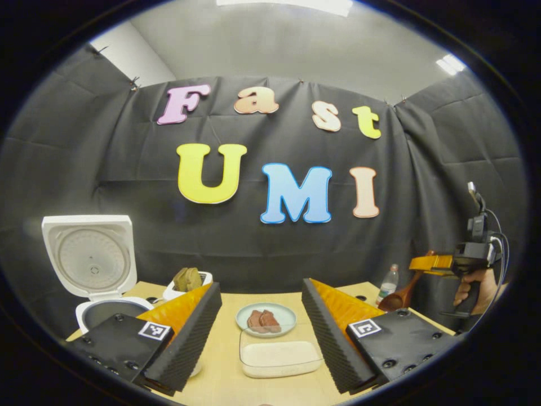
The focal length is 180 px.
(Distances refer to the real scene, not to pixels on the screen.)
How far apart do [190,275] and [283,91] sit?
1135 mm

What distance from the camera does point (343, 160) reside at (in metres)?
0.870

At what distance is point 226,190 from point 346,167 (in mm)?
630

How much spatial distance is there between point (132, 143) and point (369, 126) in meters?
1.382

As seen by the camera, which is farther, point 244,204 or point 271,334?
point 244,204

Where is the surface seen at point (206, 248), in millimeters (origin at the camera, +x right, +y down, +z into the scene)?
(-309, 252, 810)

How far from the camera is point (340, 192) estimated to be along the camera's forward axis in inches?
34.22

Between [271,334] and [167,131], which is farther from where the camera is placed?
[167,131]

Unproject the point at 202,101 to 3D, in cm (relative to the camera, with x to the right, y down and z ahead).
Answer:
(-37.6, -66.4, 82.5)

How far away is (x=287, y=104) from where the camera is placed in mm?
855

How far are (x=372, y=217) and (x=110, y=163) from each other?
5.020 ft

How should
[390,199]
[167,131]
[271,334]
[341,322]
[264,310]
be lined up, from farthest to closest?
1. [390,199]
2. [167,131]
3. [264,310]
4. [271,334]
5. [341,322]

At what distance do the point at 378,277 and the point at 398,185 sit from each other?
0.637 m

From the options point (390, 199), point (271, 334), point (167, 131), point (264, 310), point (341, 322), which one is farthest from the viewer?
point (390, 199)

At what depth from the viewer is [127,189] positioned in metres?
0.724

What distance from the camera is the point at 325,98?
2.864 feet

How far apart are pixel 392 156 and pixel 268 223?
88.2 cm

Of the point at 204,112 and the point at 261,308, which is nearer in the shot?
the point at 261,308

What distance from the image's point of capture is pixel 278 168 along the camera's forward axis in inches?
33.01

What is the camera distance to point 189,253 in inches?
31.33

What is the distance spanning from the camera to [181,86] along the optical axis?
816 mm

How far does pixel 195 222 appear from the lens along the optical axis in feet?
2.632

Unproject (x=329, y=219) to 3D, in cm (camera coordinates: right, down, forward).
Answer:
(30.1, 9.4, 87.0)
